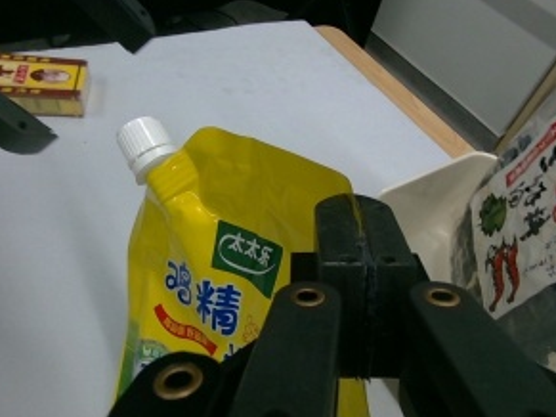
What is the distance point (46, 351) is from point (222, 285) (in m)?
0.176

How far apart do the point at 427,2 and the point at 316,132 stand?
4.340 ft

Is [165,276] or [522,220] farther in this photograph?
[522,220]

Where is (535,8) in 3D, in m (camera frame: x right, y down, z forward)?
(0.778, -0.603, 1.174)

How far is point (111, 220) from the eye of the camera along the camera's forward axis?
338mm

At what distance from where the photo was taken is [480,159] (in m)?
0.312

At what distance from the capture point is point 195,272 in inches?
6.32

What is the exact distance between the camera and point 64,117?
0.400 m

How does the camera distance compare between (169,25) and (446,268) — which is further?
(169,25)

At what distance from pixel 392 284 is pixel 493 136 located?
1595 mm

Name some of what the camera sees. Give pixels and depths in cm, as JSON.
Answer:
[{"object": "small yellow box", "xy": [14, 79], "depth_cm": 38.8}, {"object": "pouch", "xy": [203, 261], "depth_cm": 15.8}]

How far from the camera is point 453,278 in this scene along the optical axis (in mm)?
288

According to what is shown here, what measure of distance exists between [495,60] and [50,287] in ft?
4.843

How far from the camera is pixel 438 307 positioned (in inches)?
2.62

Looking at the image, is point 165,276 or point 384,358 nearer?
point 384,358

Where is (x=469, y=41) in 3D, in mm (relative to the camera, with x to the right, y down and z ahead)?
(667, -584, 1383)

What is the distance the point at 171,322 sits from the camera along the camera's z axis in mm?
175

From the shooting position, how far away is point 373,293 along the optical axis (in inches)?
3.12
